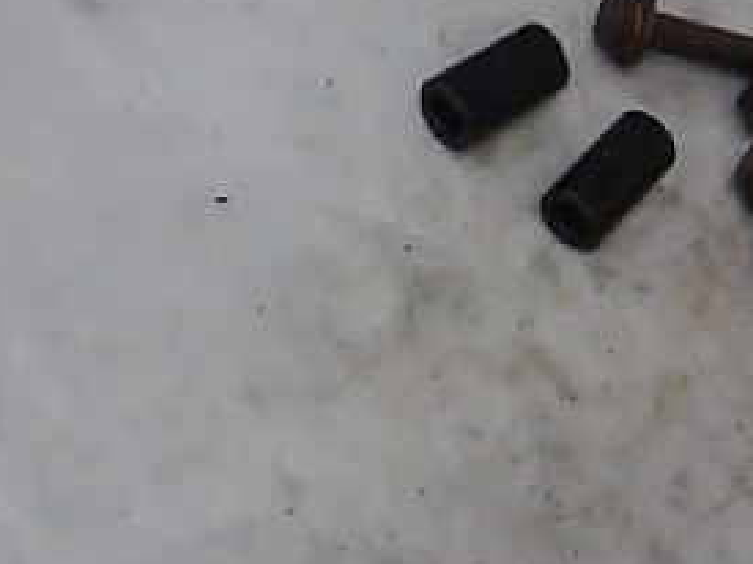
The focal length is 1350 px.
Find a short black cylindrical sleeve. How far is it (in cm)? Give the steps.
Location: (496, 88)
Endpoints: (429, 124), (562, 47)
Size in pixels = √((562 − 429)² + (124 − 47)²) = 154 px
Real size ≈ 3.8 cm
Distance = focal length × real size / size in pixels = 1350 × 3.8 / 154 = 33.3 cm
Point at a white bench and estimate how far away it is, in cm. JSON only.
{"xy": [12, 537], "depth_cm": 26.4}
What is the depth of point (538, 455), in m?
0.308
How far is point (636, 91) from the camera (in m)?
0.352
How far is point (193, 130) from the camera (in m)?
0.305
